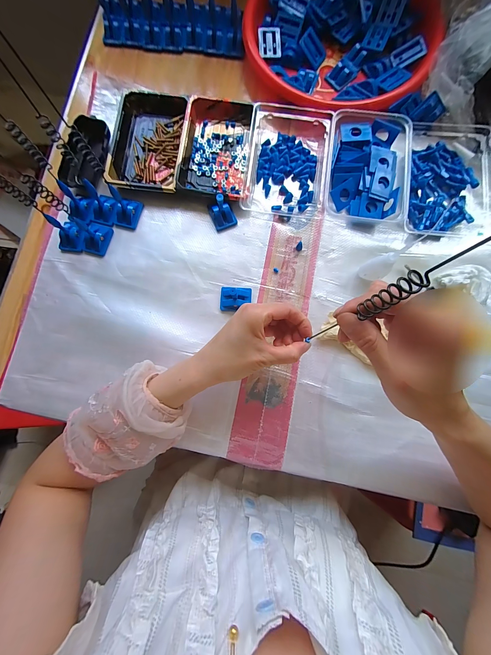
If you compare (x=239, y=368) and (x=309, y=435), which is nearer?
(x=239, y=368)

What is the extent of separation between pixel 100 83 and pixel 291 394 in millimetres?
584

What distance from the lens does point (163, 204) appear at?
0.39 meters

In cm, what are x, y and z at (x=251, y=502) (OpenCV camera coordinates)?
(0.9, 25.9, 37.6)

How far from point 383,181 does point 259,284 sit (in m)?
0.24

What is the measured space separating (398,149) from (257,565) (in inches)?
22.28

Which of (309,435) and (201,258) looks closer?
(309,435)

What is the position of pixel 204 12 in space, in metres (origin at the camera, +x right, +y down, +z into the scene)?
(-0.069, -0.532, 0.428)

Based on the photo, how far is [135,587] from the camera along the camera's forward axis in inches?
9.03

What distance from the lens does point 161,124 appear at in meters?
0.41

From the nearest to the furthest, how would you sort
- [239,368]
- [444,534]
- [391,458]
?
[239,368] < [391,458] < [444,534]

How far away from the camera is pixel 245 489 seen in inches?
16.08

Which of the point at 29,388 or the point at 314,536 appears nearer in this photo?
the point at 314,536

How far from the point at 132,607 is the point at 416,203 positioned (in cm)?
55.6

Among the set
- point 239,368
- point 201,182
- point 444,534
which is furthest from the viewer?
point 444,534

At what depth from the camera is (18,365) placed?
14.22 inches

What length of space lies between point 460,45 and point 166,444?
0.66 metres

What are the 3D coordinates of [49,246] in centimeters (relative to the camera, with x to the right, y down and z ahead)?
(-29.7, -12.3, 38.5)

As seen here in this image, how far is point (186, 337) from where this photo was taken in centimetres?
35.9

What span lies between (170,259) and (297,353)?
0.24 meters

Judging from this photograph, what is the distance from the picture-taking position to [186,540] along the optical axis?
272mm

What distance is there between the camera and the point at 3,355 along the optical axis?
368 millimetres

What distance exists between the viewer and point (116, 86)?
42.4cm
